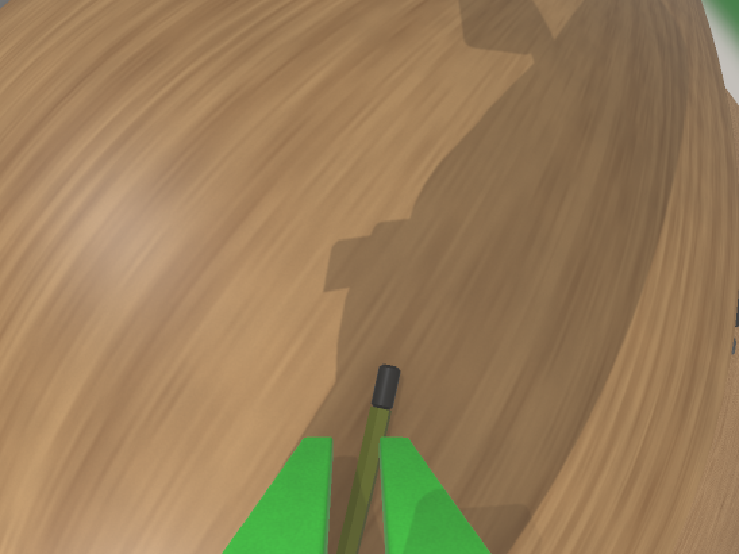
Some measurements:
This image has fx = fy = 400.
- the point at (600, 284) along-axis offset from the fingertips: 2.8 in
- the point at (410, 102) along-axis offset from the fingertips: 3.9 in
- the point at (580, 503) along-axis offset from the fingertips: 0.5 in
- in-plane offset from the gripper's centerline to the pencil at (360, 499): 0.0 in right, 1.0 in down
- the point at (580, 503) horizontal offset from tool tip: 3.8 in right
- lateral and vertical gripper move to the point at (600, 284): 4.5 in right, 1.0 in up
